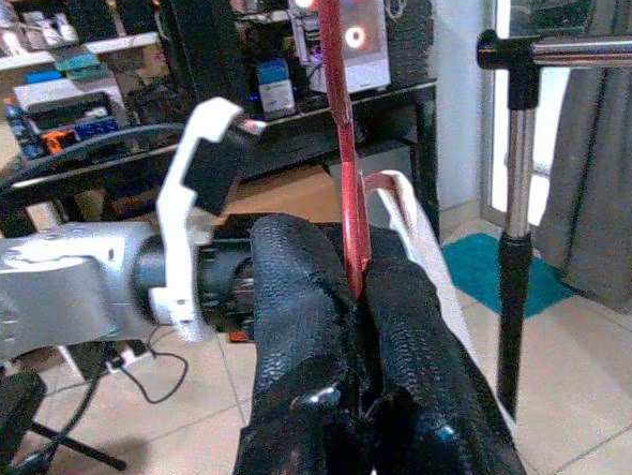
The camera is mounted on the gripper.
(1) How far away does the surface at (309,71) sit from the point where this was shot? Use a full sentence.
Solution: In camera coordinates, the surface at (309,71) has a depth of 148 centimeters.
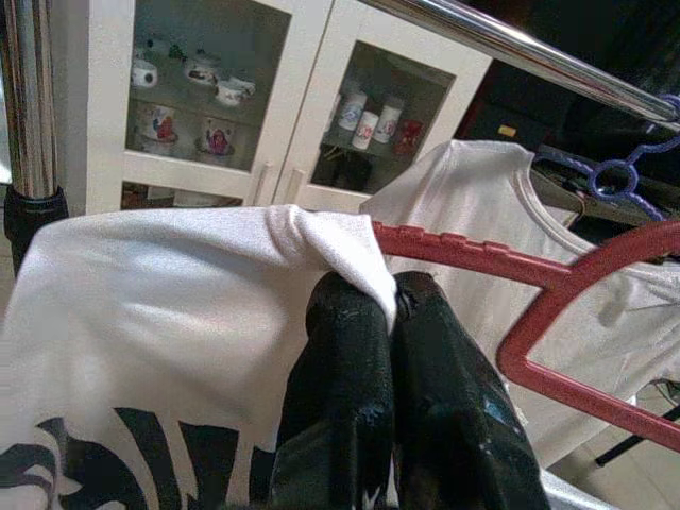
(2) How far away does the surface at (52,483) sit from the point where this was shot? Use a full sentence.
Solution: In camera coordinates, the surface at (52,483) has a depth of 16 centimeters.
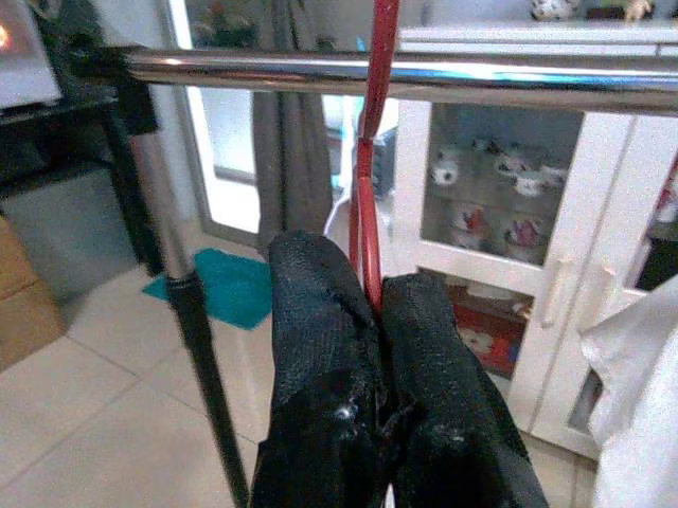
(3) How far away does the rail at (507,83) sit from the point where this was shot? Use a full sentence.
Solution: In camera coordinates, the rail at (507,83) has a depth of 17 centimeters.
